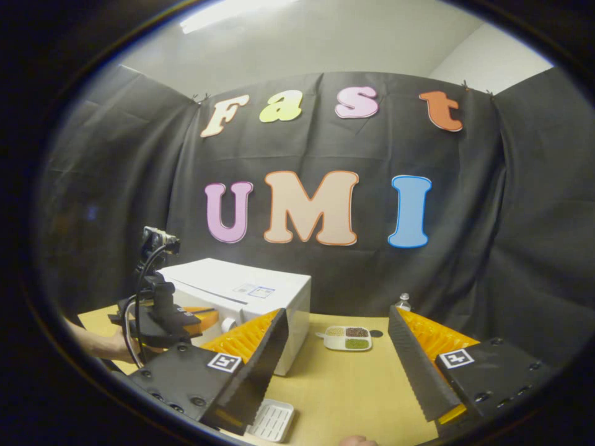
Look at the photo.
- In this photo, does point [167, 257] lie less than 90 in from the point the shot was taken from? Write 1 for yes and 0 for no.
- 1
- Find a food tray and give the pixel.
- [346, 338]
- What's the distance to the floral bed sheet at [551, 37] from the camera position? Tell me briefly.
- This photo doesn't show any floral bed sheet.
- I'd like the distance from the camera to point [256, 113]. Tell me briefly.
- Looking through the camera, point [256, 113] is about 34.6 in away.
